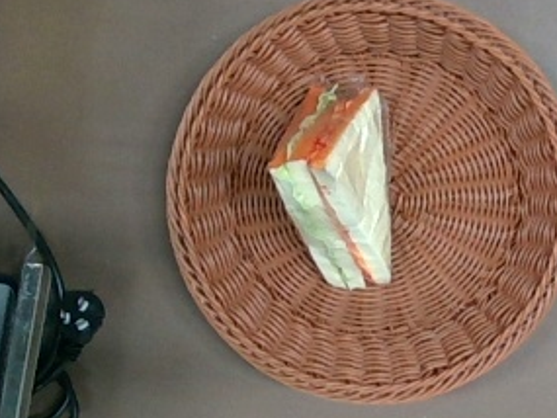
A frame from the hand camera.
Where in the image can you see a sandwich? Not visible? Then just say 'N/A'. x=335, y=188
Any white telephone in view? Nope.
Work out how far the spot at pixel x=126, y=233 is from the camera's viewpoint. About 61.0 centimetres.
